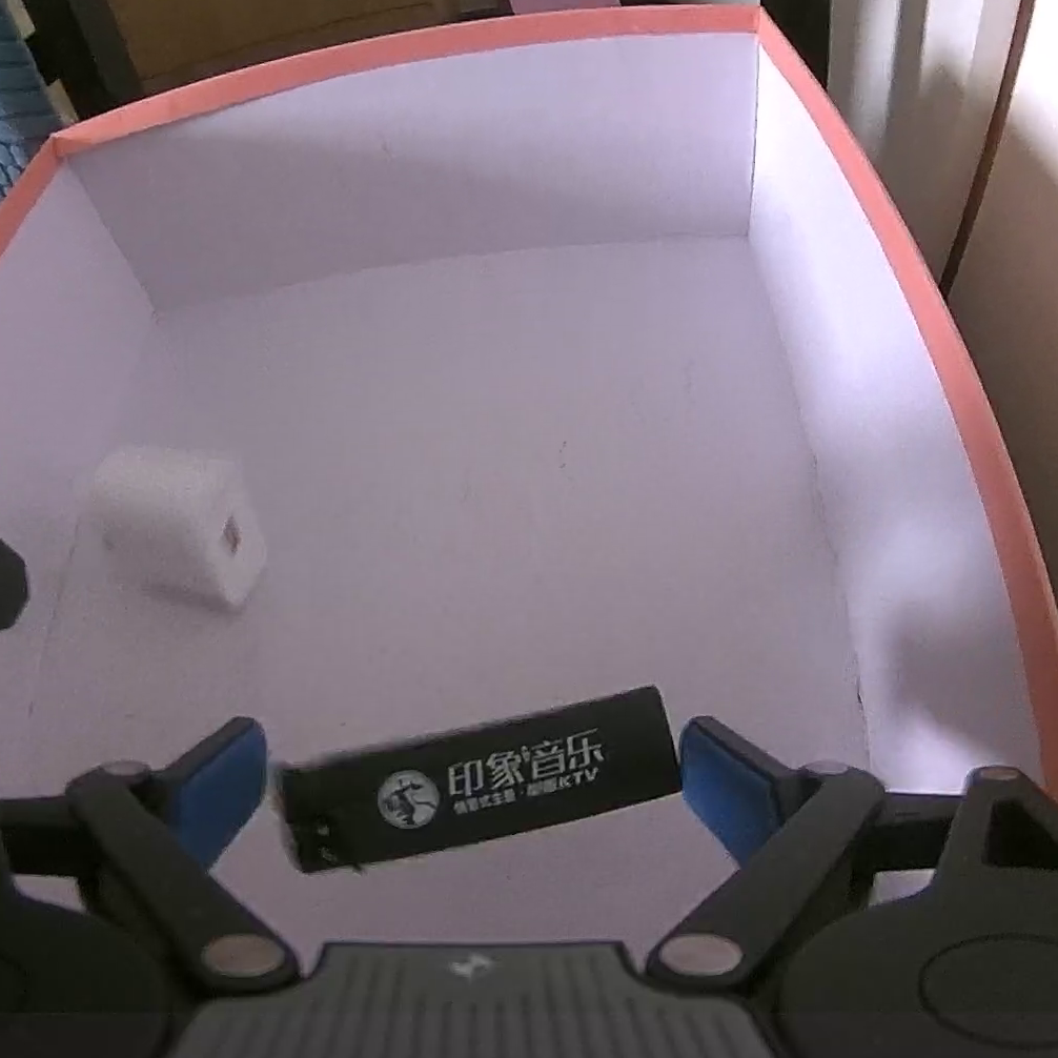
Operator: If the black lighter were picked up and set down at the box at (882, 403), which way would it have moved across the image: left or right?
Robot: right
Operator: Judging by depth from the camera, is the box at (882, 403) closer or farther than the black lighter?
Robot: farther
Operator: is the box at (882, 403) down or up from the black lighter in the frame
Robot: up
